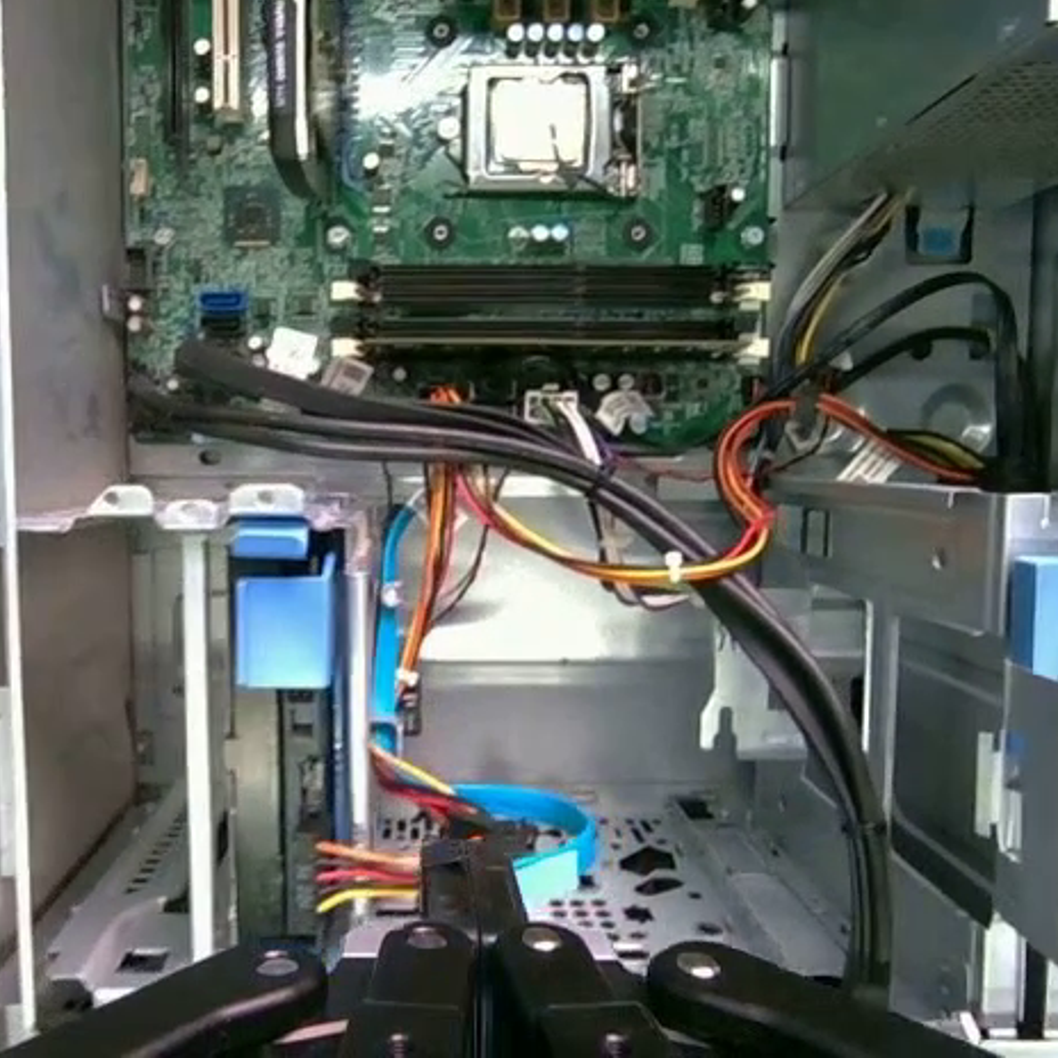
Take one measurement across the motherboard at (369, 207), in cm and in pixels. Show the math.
True span ≈ 24.3 cm
Edge pixels: (126, 207), (767, 207)
Span in the image = 767 - 126 = 641 px
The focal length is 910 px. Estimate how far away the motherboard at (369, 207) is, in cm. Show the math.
Depth = focal length · true span / span in the image = 910 · 24.3 / 641 = 34.5 cm
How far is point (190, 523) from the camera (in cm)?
20.8
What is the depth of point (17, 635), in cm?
20.3
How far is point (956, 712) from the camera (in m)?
0.228
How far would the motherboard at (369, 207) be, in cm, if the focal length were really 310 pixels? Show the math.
Depth = focal length · true span / span in the image = 310 · 24.3 / 641 = 11.8 cm
